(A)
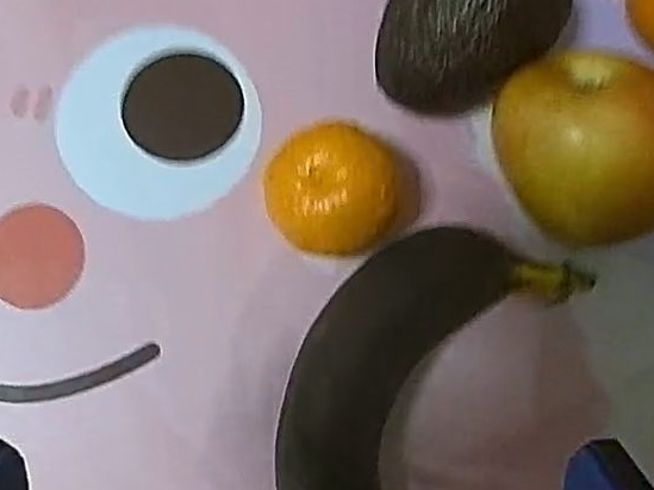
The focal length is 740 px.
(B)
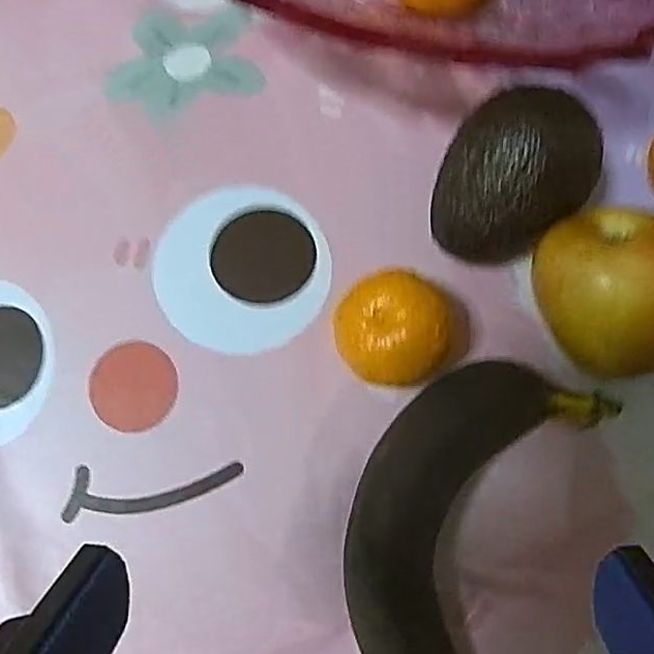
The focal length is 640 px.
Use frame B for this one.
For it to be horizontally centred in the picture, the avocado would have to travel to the left.
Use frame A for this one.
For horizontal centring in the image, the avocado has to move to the left.
